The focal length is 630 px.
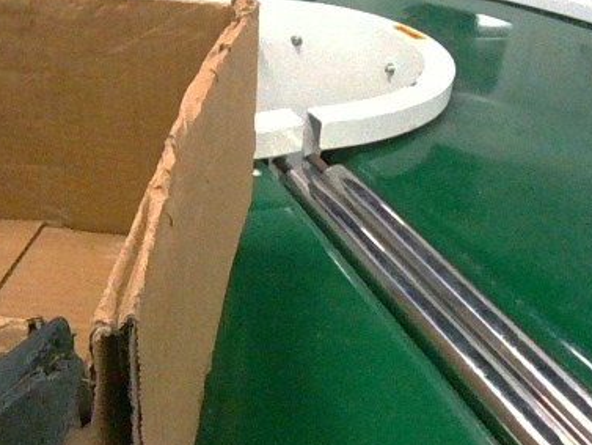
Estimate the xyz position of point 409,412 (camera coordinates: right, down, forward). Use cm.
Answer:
(6.9, 11.7, 39.5)

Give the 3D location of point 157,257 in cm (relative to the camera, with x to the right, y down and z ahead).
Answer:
(-3.5, 0.9, 15.9)

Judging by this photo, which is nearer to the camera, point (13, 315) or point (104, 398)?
point (104, 398)

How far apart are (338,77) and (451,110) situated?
0.979 feet

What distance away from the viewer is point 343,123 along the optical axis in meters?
0.669

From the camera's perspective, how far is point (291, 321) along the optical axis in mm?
456

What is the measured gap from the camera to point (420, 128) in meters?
0.775

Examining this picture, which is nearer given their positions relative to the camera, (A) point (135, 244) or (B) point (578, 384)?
(A) point (135, 244)

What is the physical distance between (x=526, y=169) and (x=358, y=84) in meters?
0.415

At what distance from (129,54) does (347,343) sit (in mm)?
247

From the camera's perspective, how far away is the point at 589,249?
22.79 inches

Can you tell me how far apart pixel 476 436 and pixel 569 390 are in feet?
0.269

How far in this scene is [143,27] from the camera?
1.339 ft

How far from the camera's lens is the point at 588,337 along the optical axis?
47.1cm

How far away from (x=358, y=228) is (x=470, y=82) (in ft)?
1.527

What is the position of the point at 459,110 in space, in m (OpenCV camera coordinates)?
(0.214, -0.147, 0.832)

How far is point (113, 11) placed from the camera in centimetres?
40.3

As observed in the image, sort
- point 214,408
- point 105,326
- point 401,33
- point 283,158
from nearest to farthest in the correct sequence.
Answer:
point 105,326 → point 214,408 → point 283,158 → point 401,33

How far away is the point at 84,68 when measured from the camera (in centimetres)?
42.4

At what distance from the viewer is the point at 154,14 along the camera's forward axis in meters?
0.404

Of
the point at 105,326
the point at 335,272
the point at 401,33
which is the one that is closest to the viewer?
the point at 105,326

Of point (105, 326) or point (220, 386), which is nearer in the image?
point (105, 326)

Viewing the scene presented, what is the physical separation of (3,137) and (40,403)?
0.419 metres
